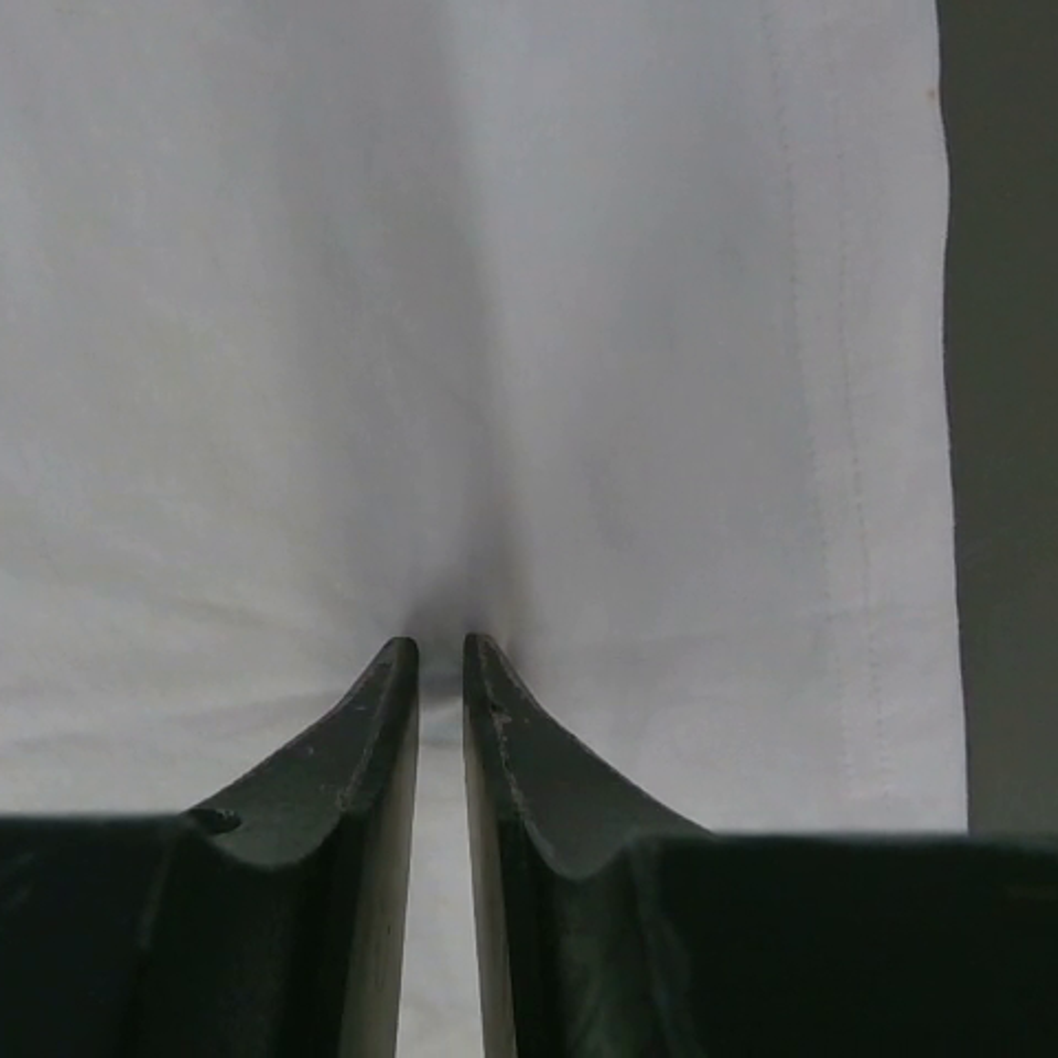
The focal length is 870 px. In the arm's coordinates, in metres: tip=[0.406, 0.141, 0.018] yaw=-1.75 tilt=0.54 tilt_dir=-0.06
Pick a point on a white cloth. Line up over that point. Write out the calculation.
White cloth: pixel (221, 342)
Where the gripper would land: (441, 650)
Offset right in the picture: about -0.034 m
Offset up in the picture: about 0.052 m
Picture right, in the arm's axes = (cos(yaw), sin(yaw)) = (cos(-1.75), sin(-1.75)) = (-0.178, -0.984)
Picture up, in the arm's axes = (-sin(yaw), cos(yaw)) = (0.984, -0.178)
Move = offset right * picture right + offset up * picture up = -0.034 * (-0.178, -0.984) + 0.052 * (0.984, -0.178) = (0.057, 0.024) m
Goal = tip + move = (0.406, 0.141) + (0.057, 0.024) = (0.463, 0.165) m
Distance to move = sqrt(0.057^2 + 0.024^2) = 0.062 m
Lined up to begin with (within 0.02 m)? 0.062 >= 0.02, so no
